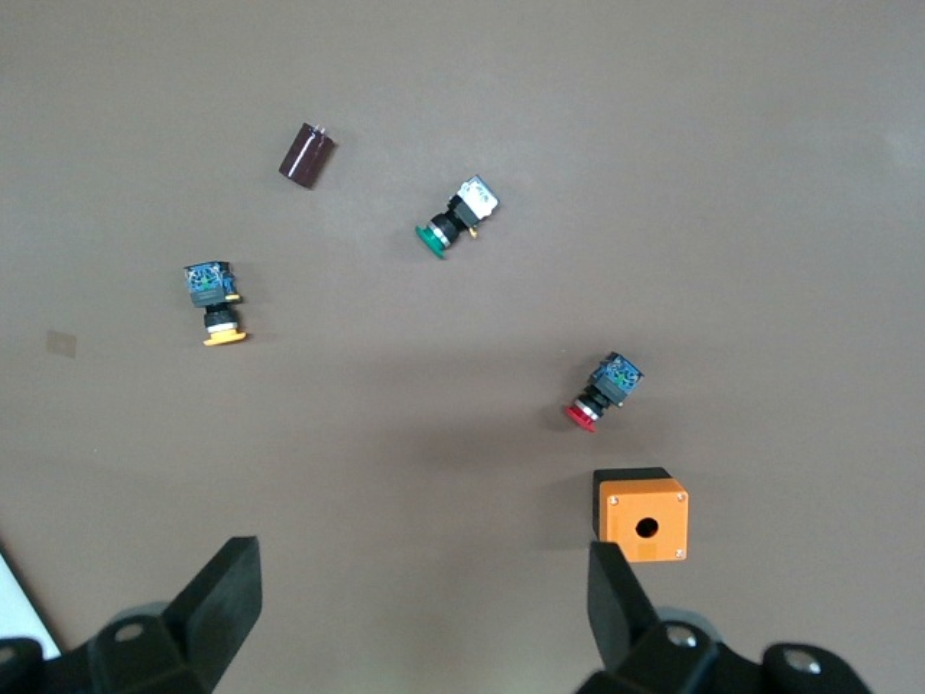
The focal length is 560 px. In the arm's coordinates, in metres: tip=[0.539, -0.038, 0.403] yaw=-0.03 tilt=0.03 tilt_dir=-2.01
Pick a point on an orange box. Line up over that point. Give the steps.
Orange box: at (640, 502)
Where the gripper would land: (456, 351)
Offset right in the image ≈ 0.173 m
Offset up in the image ≈ -0.138 m
Image right, in the arm's axes = (cos(yaw), sin(yaw)) = (cos(-0.03), sin(-0.03)) = (1.000, -0.030)
Image up, in the arm's axes = (-sin(yaw), cos(yaw)) = (0.030, 1.000)
Move = offset right * image right + offset up * image up = 0.173 * (1.000, -0.030) + (-0.138) * (0.030, 1.000) = (0.169, -0.143) m
Goal = tip + move = (0.539, -0.038) + (0.169, -0.143) = (0.708, -0.181) m
Distance to move = sqrt(0.169^2 + (-0.143)^2) = 0.221 m
Lined up to begin with (within 0.02 m)? 0.221 >= 0.02, so no
